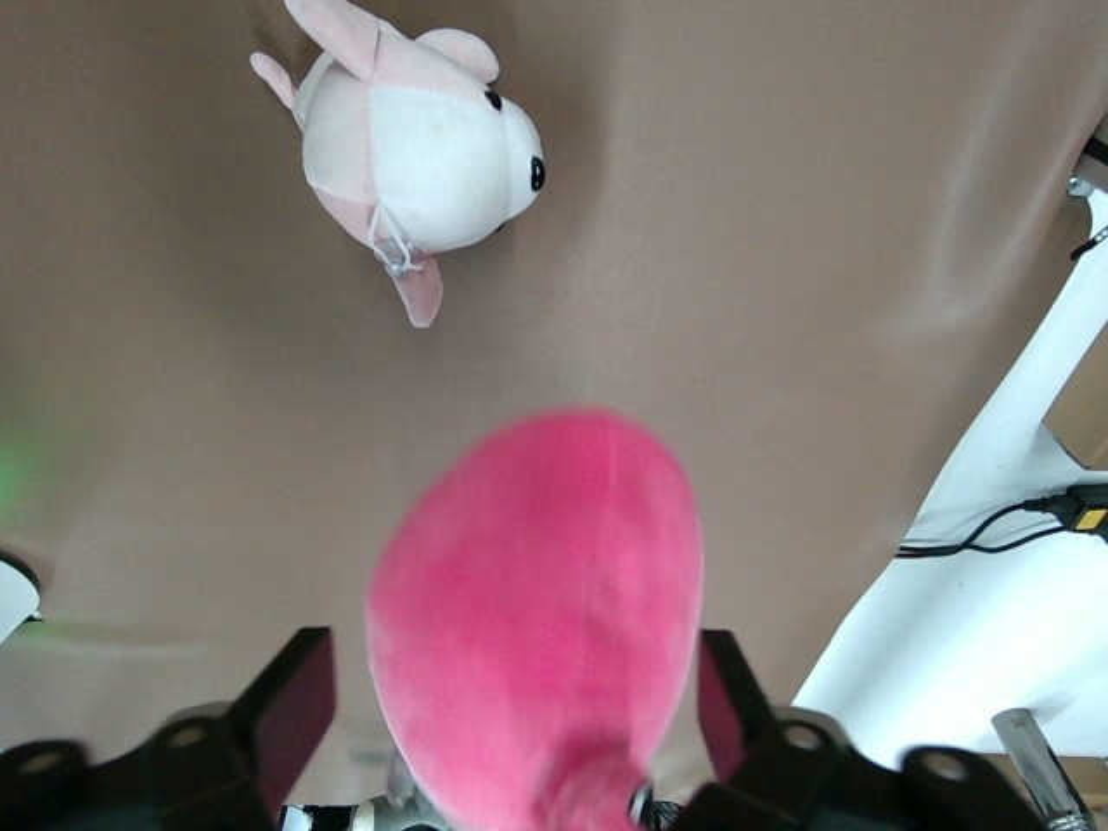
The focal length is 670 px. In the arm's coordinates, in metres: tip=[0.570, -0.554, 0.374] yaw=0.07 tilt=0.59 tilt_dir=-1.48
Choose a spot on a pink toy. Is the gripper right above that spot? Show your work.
Pink toy: at (532, 601)
Spot straight below the gripper: (516, 676)
Gap right in the picture ≈ 0.004 m
Gap up in the picture ≈ 0.000 m
Picture right, in the arm's axes = (cos(yaw), sin(yaw)) = (cos(0.07), sin(0.07)) = (0.998, 0.070)
Picture up, in the arm's axes = (-sin(yaw), cos(yaw)) = (-0.070, 0.998)
Move = gap right × picture right + gap up × picture up = 0.004 × (0.998, 0.070) + 0.000 × (-0.070, 0.998) = (0.004, 0.000) m
Goal = tip + move = (0.570, -0.554) + (0.004, 0.000) = (0.574, -0.554) m
Length of the move = √(0.004² + 0.000²) = 0.004 m
Lined up (within 0.02 m)? 0.004 < 0.02, so yes
